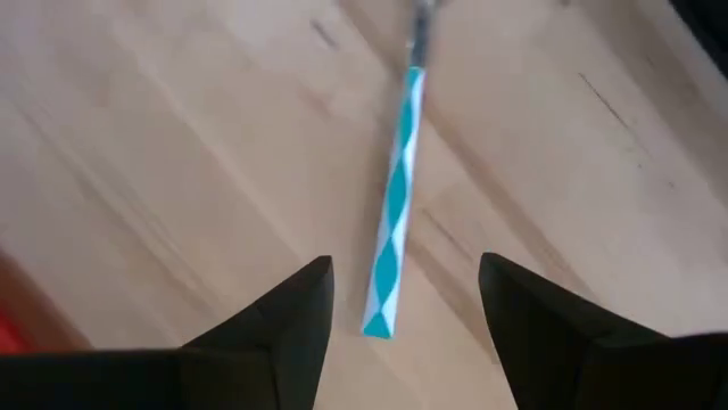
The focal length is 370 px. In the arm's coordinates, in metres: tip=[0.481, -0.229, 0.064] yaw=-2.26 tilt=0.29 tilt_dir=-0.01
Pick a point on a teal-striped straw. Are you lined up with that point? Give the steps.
Teal-striped straw: at (380, 311)
Spot straight below the gripper: (419, 228)
Offset right in the image ≈ -0.017 m
Offset up in the image ≈ -0.037 m
Image right, in the arm's axes = (cos(yaw), sin(yaw)) = (cos(-2.26), sin(-2.26)) = (-0.636, -0.772)
Image up, in the arm's axes = (-sin(yaw), cos(yaw)) = (0.772, -0.636)
Move = offset right × image right + offset up × image up = -0.017 × (-0.636, -0.772) + (-0.037) × (0.772, -0.636) = (-0.018, 0.037) m
Target = tip + move = (0.481, -0.229) + (-0.018, 0.037) = (0.463, -0.192) m
Distance to move = √((-0.018)² + 0.037²) = 0.041 m
Lined up (within 0.02 m)? 0.041 ≥ 0.02, so no
